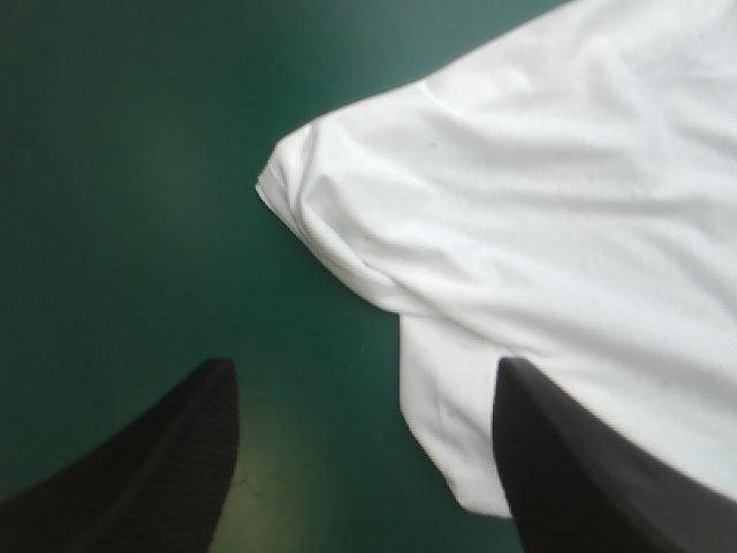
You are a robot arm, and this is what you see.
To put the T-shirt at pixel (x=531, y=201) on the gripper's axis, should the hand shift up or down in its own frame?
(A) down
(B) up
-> A
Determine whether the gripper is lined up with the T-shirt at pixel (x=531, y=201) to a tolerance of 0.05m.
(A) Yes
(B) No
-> B
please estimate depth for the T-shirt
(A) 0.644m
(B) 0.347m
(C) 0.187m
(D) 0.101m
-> B
